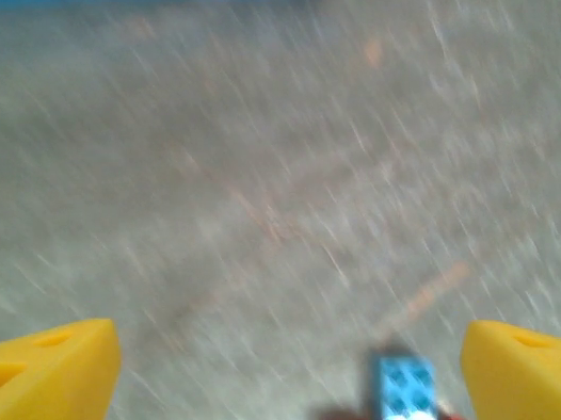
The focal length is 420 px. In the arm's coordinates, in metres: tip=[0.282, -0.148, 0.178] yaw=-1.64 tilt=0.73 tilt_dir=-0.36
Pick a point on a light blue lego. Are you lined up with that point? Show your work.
Light blue lego: pixel (409, 397)
Where the gripper would land, going straight down: (224, 308)
Error right in the image ≈ 0.107 m
Error up in the image ≈ -0.051 m
Image right, in the arm's axes = (cos(yaw), sin(yaw)) = (cos(-1.64), sin(-1.64)) = (-0.069, -0.998)
Image up, in the arm's axes = (-sin(yaw), cos(yaw)) = (0.998, -0.069)
Move = error right · image right + error up · image up = 0.107 · (-0.069, -0.998) + (-0.051) · (0.998, -0.069) = (-0.058, -0.103) m
Goal = tip + move = (0.282, -0.148) + (-0.058, -0.103) = (0.224, -0.251) m
Distance to move = √((-0.058)² + (-0.103)²) = 0.118 m
Lined up (within 0.02 m)? 0.118 ≥ 0.02, so no
